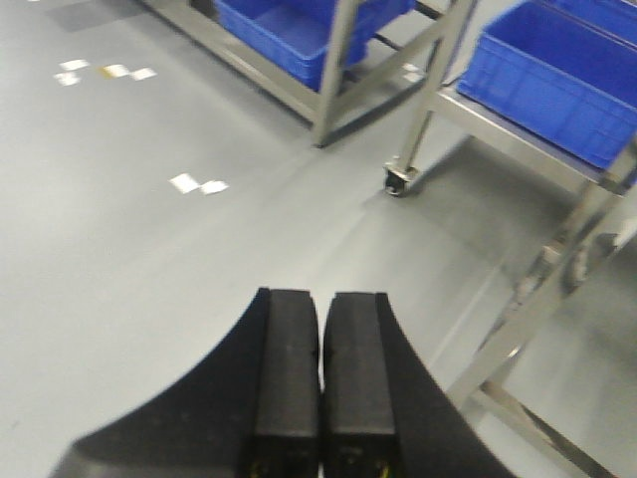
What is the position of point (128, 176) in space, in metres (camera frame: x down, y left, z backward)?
(-0.113, 0.483, -1.340)

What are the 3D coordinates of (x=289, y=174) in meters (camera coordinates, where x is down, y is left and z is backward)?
(-0.130, 0.053, -1.464)

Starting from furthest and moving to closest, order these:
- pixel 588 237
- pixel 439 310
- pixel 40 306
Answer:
pixel 439 310 → pixel 40 306 → pixel 588 237

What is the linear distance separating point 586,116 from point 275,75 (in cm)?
85.3

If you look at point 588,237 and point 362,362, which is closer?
point 362,362

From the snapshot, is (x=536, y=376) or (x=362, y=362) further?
(x=536, y=376)

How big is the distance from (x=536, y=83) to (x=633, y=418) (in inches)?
32.39

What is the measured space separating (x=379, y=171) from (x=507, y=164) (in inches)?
18.60

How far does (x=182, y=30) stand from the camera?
1.834 m

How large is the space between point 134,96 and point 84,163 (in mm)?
328

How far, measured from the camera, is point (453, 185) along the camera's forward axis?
1.572 metres

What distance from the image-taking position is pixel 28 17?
1.714 metres

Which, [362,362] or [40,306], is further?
[40,306]

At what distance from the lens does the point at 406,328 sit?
1.204m

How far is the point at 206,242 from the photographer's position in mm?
1250

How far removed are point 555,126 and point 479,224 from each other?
416 millimetres

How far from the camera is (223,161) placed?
1.445m

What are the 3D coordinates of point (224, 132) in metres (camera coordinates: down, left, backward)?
(-0.265, 0.256, -1.527)

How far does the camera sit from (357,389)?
3.84 inches

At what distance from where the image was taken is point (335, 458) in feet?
0.302

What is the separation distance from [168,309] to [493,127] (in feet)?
2.816

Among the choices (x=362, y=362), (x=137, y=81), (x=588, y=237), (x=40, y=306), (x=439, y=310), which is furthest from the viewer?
(x=137, y=81)

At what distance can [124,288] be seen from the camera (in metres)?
1.123
